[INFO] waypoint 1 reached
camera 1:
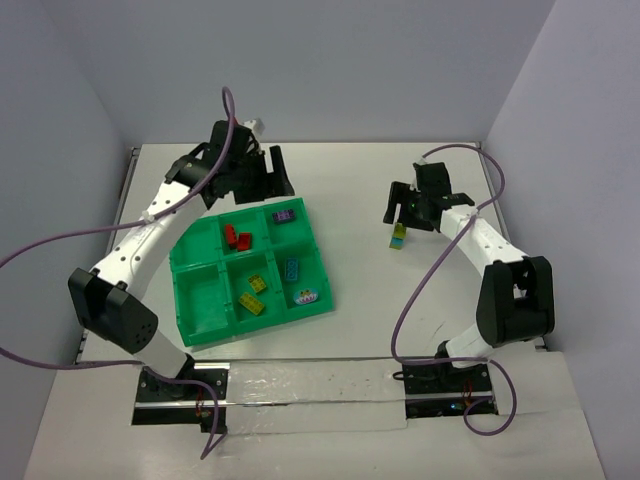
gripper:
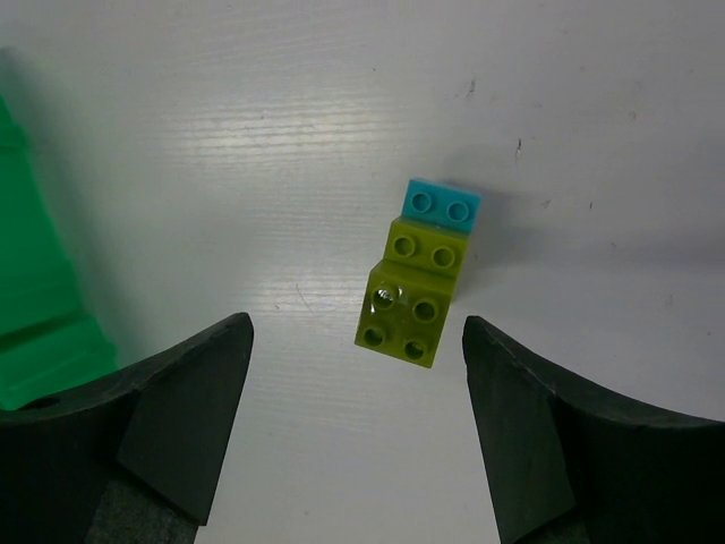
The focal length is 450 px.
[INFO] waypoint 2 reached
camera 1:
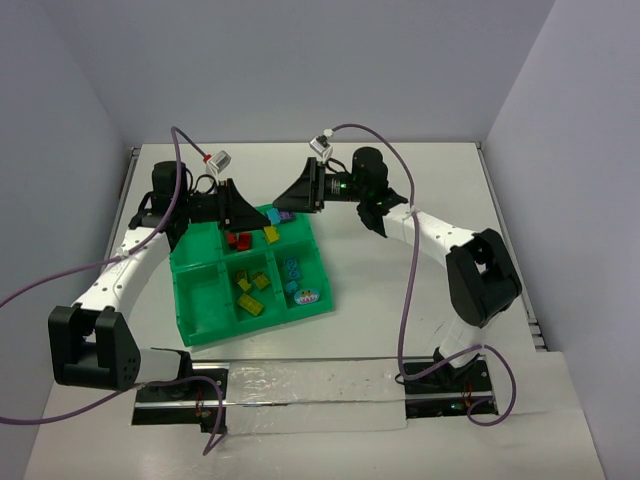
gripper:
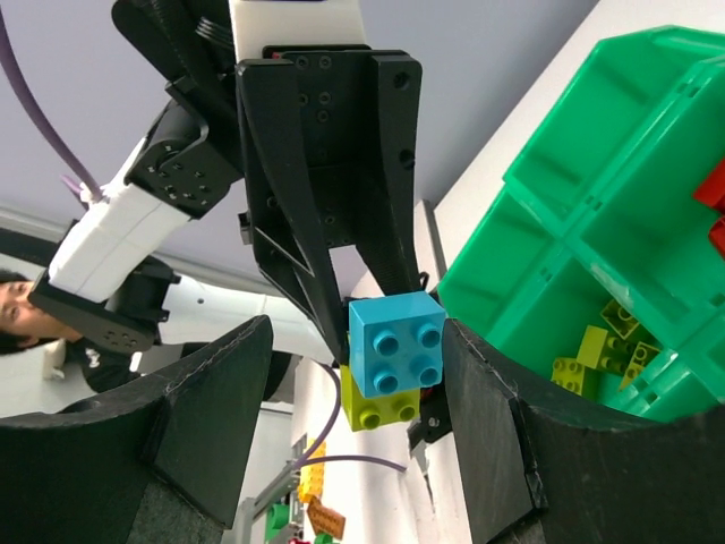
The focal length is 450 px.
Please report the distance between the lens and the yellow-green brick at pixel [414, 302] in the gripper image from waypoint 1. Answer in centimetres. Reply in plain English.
Approximately 16.1 cm.

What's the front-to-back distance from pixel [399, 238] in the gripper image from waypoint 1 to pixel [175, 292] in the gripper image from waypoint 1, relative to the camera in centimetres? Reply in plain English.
Something like 11.1 cm.

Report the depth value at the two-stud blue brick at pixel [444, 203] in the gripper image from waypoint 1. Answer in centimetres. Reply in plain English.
Looks like 18.7 cm.

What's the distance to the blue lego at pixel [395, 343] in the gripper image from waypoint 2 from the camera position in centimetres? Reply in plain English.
I'd say 15.7 cm.

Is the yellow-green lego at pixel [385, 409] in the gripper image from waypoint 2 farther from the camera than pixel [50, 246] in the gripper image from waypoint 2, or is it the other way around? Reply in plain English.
Probably pixel [50, 246] in the gripper image from waypoint 2.

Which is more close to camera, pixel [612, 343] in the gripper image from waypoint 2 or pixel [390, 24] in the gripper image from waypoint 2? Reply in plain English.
Closer: pixel [612, 343] in the gripper image from waypoint 2

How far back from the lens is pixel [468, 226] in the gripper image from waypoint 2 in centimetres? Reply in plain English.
It's 62.8 cm away.

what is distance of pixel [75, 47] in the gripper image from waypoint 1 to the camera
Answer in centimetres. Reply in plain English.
That's 25.7 cm.

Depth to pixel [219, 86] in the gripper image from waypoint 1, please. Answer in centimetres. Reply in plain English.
24.1 cm from the camera.

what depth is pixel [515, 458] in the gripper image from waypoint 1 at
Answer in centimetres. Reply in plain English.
9.5 cm, roughly.

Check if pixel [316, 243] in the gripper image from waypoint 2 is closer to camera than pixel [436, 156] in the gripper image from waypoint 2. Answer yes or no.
Yes

